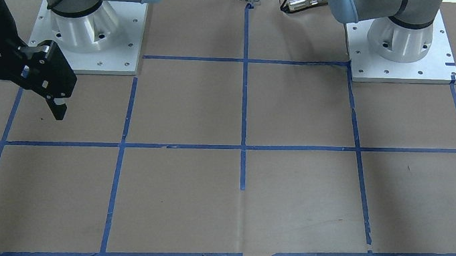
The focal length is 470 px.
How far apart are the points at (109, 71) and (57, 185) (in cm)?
29.6
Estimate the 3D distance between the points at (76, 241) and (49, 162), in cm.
19.2
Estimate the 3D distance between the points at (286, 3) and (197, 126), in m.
0.427
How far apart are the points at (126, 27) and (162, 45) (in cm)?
9.4
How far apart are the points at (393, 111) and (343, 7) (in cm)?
25.3
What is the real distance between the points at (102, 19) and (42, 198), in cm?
42.4
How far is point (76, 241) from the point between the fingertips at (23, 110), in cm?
35.3
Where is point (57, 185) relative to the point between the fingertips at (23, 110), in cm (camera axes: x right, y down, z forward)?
-12.3, 9.0, 34.5
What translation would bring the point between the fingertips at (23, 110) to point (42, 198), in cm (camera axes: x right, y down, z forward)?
-14.5, 11.5, 33.0
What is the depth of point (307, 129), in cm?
100.0
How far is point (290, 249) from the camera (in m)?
0.864
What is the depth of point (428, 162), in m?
0.976
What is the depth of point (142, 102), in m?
1.018
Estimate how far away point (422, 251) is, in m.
0.873
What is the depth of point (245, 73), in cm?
107.3
